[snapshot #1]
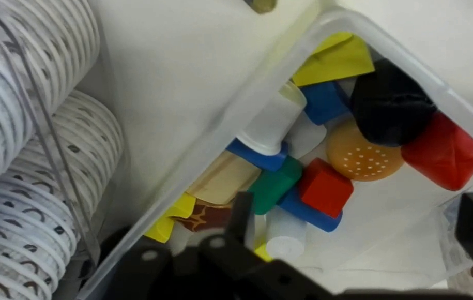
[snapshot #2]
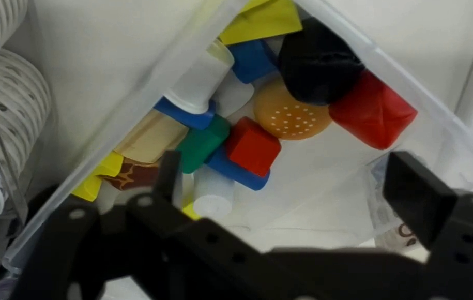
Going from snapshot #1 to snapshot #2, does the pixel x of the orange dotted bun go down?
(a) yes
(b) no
a

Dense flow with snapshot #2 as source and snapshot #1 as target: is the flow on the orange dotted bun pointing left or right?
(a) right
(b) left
a

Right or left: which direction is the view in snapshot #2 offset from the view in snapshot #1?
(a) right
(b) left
a

